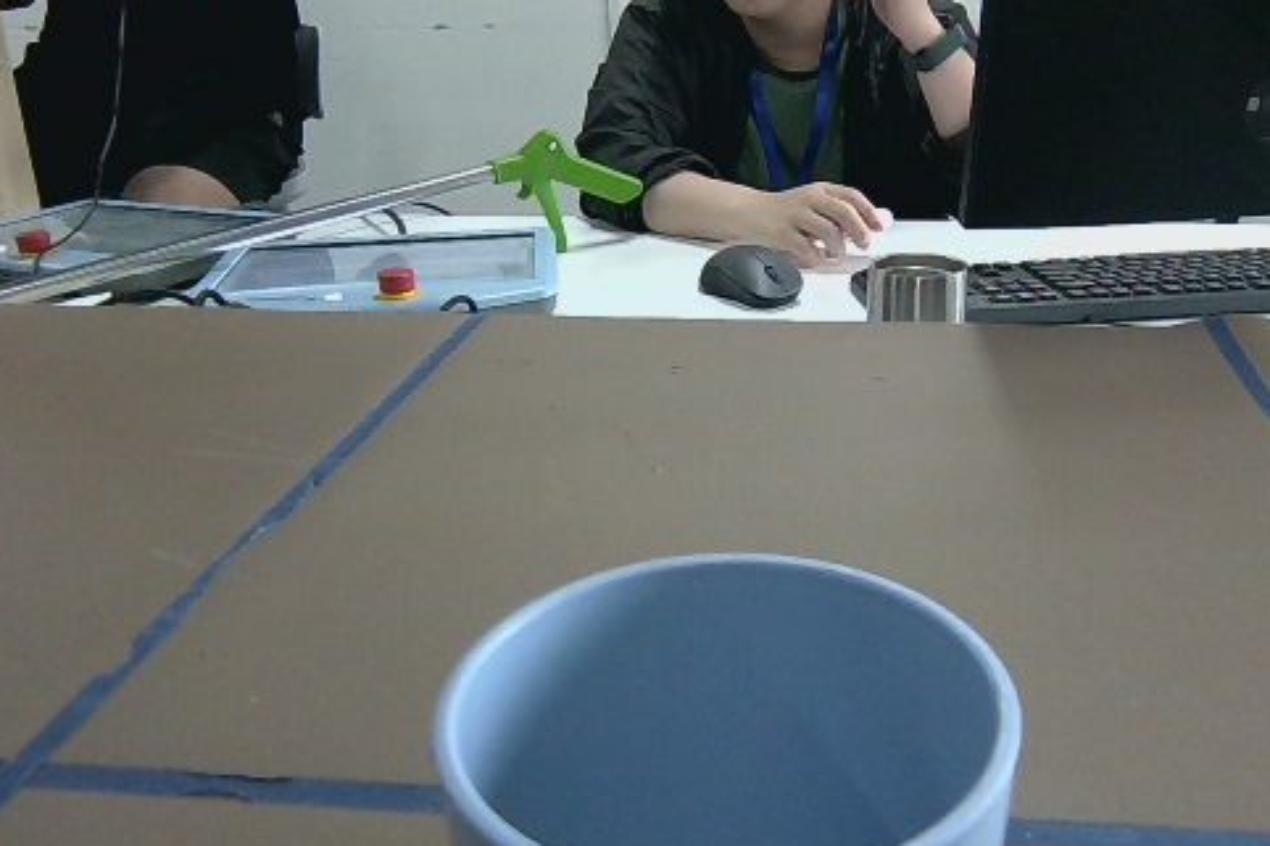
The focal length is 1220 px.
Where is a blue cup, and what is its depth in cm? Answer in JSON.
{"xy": [725, 765], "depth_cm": 20.9}
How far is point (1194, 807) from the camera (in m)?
0.303
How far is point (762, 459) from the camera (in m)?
0.504
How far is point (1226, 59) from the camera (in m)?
0.712
